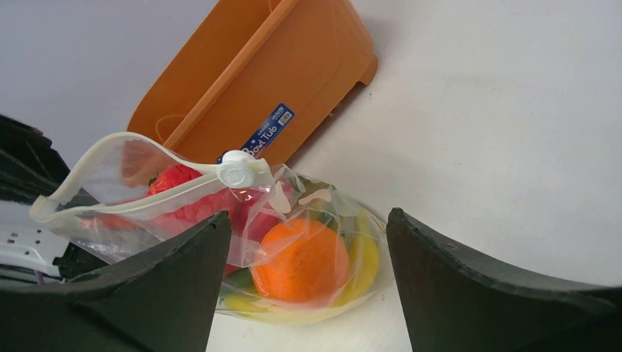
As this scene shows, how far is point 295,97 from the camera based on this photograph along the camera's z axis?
39.1 cm

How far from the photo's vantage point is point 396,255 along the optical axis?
0.138 m

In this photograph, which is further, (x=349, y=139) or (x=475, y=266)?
(x=349, y=139)

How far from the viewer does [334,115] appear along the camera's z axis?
0.461 m

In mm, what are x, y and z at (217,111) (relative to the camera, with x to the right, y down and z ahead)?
(-105, -75, 353)

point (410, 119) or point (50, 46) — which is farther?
point (50, 46)

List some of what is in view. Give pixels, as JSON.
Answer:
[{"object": "zipper", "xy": [147, 194]}]

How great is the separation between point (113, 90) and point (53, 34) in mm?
142

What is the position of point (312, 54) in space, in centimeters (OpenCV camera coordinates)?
(0.2, -14.5, 36.9)

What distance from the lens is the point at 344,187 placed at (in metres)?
0.383

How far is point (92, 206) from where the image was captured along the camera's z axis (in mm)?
236

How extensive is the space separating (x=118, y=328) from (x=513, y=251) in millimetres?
263

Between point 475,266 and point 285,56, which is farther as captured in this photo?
point 285,56

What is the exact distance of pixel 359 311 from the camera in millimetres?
296

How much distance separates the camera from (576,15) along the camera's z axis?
29.8cm

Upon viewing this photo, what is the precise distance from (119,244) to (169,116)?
393 millimetres

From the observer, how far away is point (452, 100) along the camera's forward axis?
0.341m
